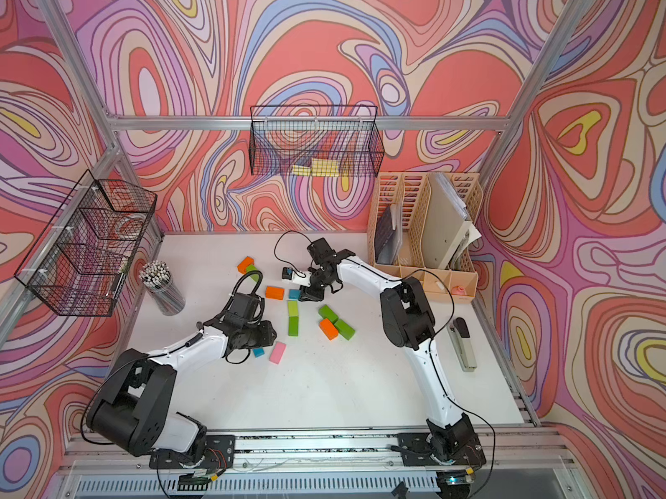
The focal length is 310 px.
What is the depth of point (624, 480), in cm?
62.7
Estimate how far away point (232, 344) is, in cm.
65.8
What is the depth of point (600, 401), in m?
0.663
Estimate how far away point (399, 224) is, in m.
0.979
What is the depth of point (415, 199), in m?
1.100
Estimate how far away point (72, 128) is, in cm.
79.1
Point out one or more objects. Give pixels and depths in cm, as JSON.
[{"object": "green block", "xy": [293, 322], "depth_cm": 97.3}, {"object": "pink block", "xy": [278, 349], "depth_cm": 92.1}, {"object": "aluminium front rail", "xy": [534, 449], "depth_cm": 76.7}, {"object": "white folder in organizer", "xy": [448, 229], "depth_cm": 88.3}, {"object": "grey stapler", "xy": [458, 330], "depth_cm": 91.3}, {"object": "dark tablet in organizer", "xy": [388, 244], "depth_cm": 105.5}]
